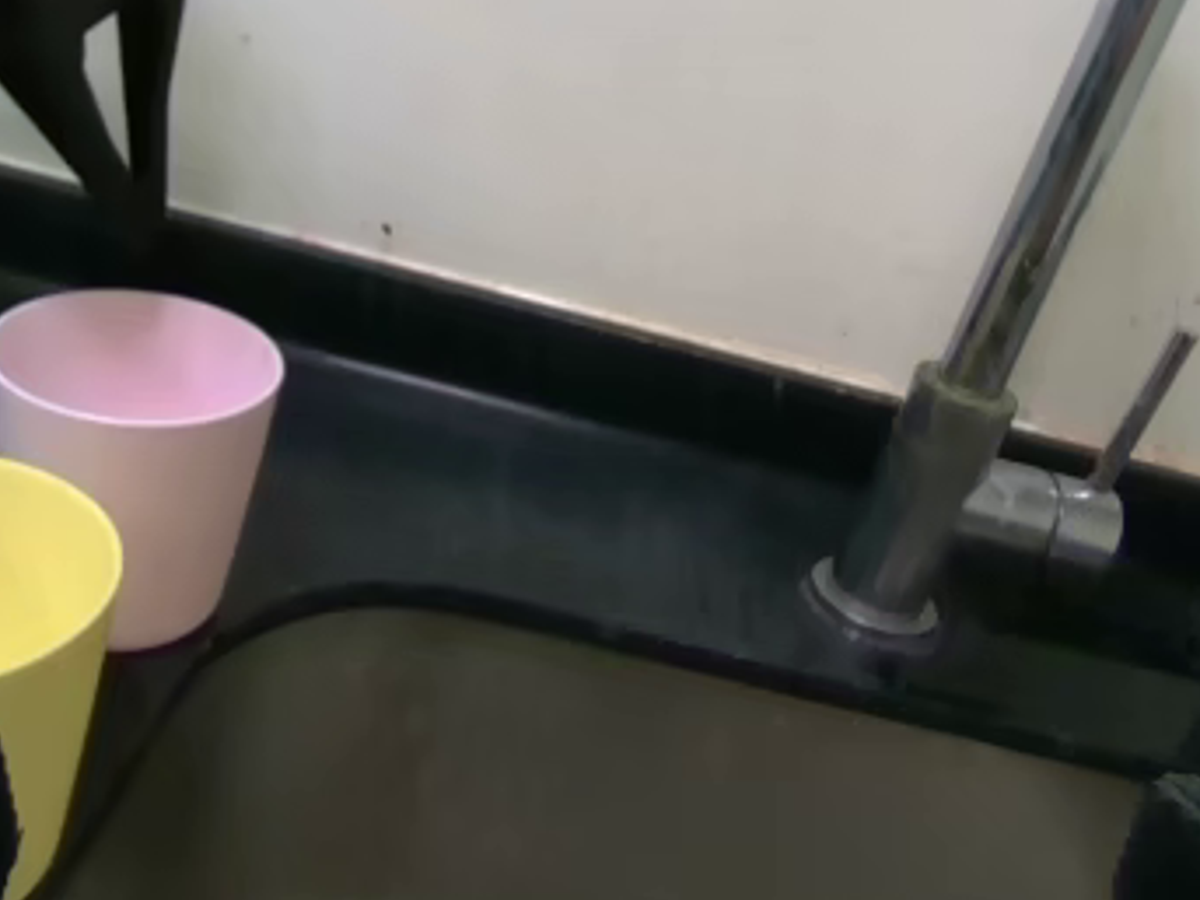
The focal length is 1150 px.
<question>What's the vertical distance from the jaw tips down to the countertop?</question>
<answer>16.8cm.</answer>
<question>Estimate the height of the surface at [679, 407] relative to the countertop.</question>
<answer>2.0cm.</answer>
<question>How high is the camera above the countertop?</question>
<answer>24.1cm.</answer>
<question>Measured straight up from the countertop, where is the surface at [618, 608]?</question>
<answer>0.0cm.</answer>
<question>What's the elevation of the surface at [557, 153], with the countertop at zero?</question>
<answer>10.8cm.</answer>
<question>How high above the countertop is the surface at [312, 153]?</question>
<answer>8.3cm.</answer>
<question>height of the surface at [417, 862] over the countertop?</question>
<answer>0.0cm.</answer>
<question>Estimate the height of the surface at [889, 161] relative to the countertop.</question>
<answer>13.7cm.</answer>
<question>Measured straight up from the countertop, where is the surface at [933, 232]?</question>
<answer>11.5cm.</answer>
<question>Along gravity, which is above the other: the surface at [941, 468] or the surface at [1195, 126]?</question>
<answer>The surface at [1195, 126].</answer>
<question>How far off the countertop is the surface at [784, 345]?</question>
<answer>5.2cm.</answer>
